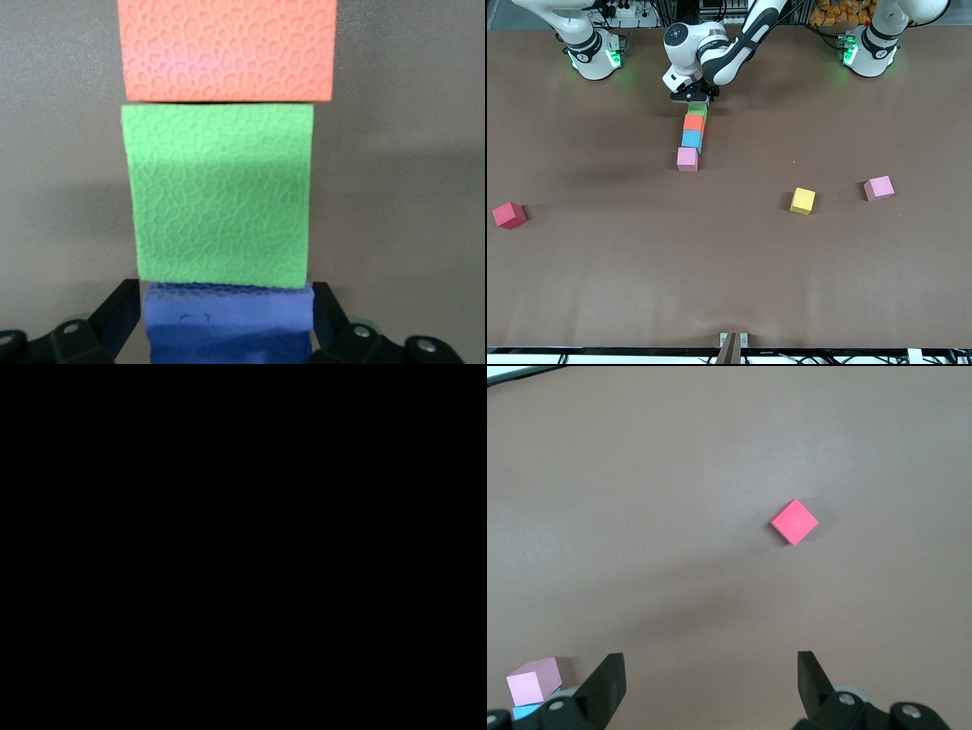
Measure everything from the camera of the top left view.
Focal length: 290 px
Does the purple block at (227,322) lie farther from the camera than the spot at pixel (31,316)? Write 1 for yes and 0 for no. 0
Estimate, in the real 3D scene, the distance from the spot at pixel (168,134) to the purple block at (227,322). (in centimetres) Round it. 7
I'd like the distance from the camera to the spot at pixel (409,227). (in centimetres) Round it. 15
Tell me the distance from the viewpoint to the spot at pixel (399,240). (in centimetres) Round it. 15
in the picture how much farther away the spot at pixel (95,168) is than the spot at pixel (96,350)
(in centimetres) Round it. 7
